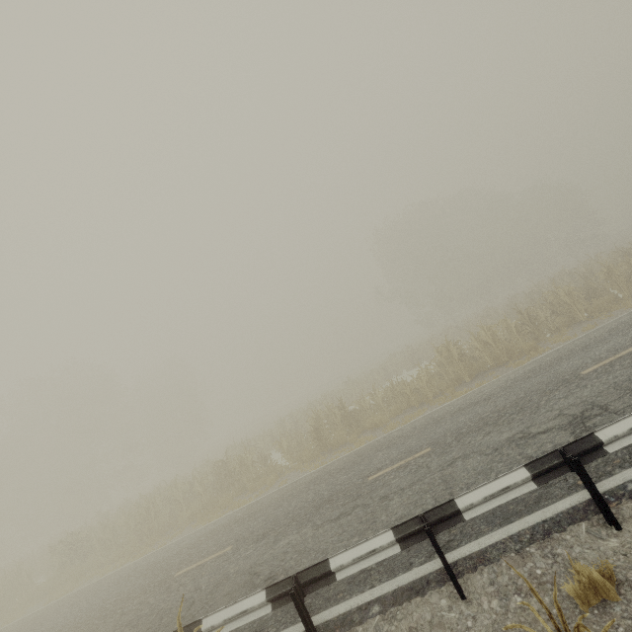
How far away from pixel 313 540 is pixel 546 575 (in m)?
4.34

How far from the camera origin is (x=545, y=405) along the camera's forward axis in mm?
7086

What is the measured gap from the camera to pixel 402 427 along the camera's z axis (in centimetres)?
1138

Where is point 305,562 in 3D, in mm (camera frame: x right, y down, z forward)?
(-197, 4678, 6000)

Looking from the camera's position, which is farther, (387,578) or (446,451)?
(446,451)

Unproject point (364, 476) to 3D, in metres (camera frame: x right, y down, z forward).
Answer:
(1.30, 4.27, 8.41)

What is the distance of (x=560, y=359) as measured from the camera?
374 inches

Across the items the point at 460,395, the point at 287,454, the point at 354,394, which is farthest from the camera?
the point at 354,394

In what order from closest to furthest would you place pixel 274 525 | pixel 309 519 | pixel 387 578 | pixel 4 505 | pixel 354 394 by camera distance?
1. pixel 387 578
2. pixel 309 519
3. pixel 274 525
4. pixel 354 394
5. pixel 4 505

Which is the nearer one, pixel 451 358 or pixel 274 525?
pixel 274 525

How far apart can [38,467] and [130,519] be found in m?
31.4

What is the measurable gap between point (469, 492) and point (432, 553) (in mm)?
1227

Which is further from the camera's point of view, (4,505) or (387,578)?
(4,505)

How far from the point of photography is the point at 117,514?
18.5 metres

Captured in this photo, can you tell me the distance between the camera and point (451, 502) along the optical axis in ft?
14.1

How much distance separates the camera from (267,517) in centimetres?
916

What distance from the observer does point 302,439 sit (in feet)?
53.0

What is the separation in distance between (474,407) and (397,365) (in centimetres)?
1858

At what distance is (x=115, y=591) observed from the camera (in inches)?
385

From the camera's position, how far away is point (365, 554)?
431 cm
